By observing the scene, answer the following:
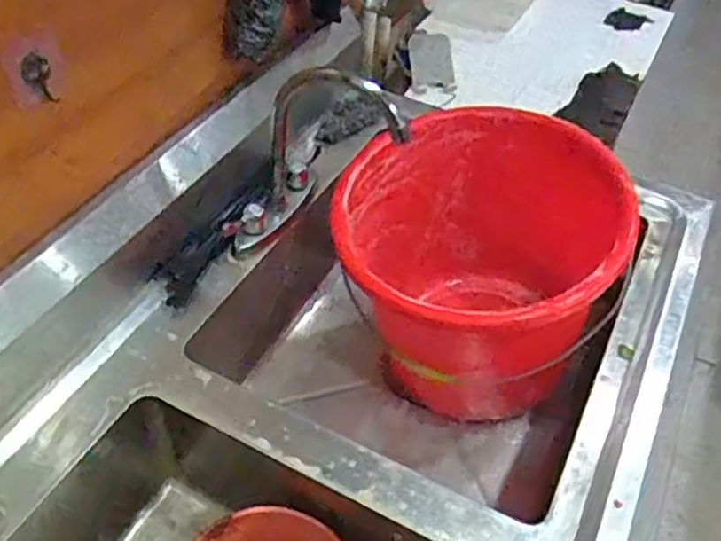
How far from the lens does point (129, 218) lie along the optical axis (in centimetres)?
73.9

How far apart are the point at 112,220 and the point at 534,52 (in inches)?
32.81

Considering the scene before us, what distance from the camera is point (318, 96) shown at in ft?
3.253

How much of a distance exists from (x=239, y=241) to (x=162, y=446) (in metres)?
0.245

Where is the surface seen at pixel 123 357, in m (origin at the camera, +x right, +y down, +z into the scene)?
(-0.244, 0.090, 0.727)

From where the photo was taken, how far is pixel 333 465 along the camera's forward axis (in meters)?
0.661

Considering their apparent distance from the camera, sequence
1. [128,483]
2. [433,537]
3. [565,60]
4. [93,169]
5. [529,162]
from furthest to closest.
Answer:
[565,60]
[529,162]
[128,483]
[93,169]
[433,537]

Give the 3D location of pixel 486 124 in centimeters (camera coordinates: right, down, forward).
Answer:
(15.2, -17.7, 85.5)

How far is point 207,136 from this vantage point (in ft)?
2.670

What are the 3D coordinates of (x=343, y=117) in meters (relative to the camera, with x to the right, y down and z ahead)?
(-0.024, -0.218, 1.007)

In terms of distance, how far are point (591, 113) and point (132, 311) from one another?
0.737 m

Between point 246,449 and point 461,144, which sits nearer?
point 246,449

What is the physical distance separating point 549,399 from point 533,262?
20.1 cm

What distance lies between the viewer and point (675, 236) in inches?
36.90

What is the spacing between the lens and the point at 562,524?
627 mm

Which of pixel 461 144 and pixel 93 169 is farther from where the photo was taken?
pixel 461 144

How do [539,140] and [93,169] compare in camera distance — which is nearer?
[93,169]

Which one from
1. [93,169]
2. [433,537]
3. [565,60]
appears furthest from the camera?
[565,60]

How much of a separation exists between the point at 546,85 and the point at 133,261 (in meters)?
0.823

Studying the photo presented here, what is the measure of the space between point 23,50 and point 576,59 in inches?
36.89

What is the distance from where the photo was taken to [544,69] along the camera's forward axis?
4.114ft

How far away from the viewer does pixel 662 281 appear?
0.944 metres

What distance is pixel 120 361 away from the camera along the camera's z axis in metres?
0.725
